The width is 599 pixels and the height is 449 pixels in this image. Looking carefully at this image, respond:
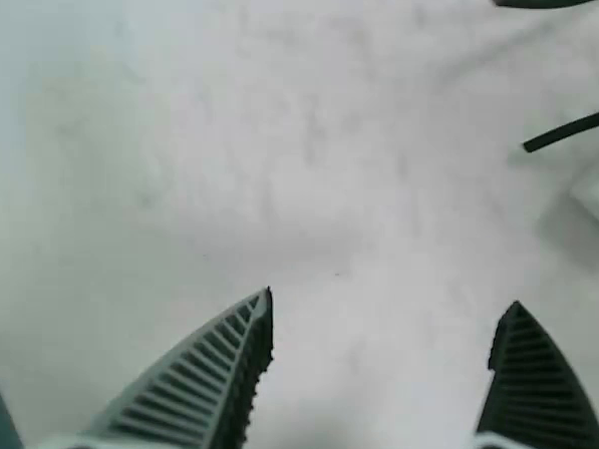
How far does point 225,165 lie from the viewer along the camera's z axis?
0.188 meters

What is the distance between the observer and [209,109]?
0.188 meters

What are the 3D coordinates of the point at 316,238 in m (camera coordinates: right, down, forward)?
(0.007, 0.005, 0.182)

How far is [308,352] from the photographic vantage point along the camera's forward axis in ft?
0.607

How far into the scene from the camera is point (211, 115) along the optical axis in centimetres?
18.8

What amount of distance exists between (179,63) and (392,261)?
12.0 cm

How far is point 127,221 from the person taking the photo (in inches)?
7.80

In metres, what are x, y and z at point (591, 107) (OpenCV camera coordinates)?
(0.104, -0.041, 0.161)

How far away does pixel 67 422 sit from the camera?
209mm

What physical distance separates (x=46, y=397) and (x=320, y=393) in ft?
0.422

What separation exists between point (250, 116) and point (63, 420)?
0.533 ft

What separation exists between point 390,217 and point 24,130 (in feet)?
0.549

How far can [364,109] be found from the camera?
17.6cm

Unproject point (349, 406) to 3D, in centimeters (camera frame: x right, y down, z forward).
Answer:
(2.0, 7.3, 18.3)

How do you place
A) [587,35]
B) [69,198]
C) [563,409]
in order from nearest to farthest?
[563,409] → [587,35] → [69,198]

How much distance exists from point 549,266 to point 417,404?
72mm

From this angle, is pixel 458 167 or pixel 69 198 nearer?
pixel 458 167

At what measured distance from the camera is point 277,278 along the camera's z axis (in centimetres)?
18.6

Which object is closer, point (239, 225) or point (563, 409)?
point (563, 409)

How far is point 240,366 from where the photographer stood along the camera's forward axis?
9.8 centimetres

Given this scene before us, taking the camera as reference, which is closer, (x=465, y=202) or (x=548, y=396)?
(x=548, y=396)

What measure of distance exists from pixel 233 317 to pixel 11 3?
19.1cm

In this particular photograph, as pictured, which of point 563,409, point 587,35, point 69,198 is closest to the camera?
point 563,409
